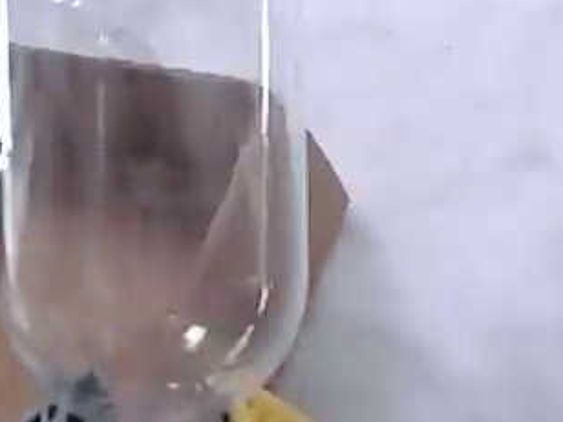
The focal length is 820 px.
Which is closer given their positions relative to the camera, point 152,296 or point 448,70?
point 152,296

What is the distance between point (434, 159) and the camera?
21.9 cm

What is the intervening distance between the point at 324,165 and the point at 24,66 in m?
0.110

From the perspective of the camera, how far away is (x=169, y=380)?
0.105 metres

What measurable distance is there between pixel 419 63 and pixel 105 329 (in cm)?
15.2

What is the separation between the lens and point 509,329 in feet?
0.642

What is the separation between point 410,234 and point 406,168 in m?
0.018

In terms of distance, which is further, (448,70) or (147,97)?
(448,70)

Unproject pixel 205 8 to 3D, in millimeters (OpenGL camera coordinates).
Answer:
(-9, 25, -102)

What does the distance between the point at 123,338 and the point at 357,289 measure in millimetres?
114

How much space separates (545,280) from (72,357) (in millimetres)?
129

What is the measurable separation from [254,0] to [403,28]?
0.139 m

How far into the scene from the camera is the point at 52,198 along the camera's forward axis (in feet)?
0.329

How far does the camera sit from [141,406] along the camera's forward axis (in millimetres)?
105

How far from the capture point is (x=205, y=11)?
102mm

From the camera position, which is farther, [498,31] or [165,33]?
[498,31]

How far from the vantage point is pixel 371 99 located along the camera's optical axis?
9.13 inches

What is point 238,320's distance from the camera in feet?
0.353

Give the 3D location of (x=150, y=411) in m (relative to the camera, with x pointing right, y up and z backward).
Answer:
(-0.017, -0.026, -0.105)

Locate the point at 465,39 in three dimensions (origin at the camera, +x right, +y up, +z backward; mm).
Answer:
(48, 45, -230)

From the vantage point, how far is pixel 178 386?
0.106m
